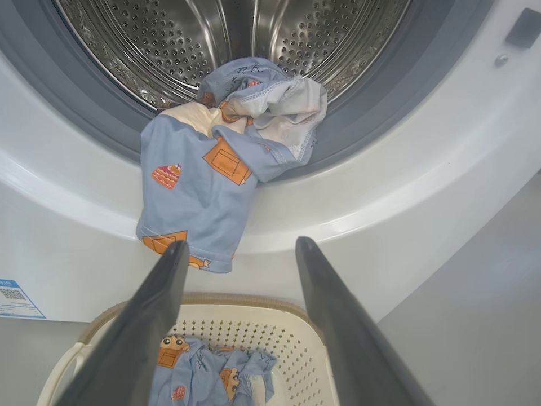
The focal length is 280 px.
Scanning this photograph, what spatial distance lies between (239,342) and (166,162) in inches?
12.03

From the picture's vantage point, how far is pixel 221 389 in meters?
0.35

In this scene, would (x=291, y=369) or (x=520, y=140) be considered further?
(x=291, y=369)

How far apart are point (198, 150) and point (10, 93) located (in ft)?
0.46

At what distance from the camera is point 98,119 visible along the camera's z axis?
0.647 ft

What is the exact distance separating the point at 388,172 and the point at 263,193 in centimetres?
11.7

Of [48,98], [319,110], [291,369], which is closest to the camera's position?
[48,98]

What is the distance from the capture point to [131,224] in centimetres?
26.1

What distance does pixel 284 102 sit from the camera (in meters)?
0.25

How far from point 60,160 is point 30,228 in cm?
8.2

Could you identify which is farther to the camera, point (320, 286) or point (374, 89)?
point (374, 89)

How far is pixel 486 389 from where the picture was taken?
0.47 meters

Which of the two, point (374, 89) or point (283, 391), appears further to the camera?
point (283, 391)

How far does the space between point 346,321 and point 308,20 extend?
1.724ft

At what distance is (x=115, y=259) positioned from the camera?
0.920 feet

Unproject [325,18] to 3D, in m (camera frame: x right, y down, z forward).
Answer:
(0.095, -0.318, 0.464)

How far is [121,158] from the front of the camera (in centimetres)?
22.0

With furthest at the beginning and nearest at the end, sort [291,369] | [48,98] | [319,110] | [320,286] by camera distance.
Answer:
[291,369] > [319,110] > [48,98] > [320,286]

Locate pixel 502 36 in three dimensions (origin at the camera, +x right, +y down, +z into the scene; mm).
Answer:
(159, -114, 185)

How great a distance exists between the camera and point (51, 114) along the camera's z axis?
18.8cm

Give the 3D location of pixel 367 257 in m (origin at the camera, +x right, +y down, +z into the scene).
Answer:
(0.110, 0.063, 0.323)

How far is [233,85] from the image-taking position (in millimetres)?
269

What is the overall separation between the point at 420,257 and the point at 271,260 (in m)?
0.18
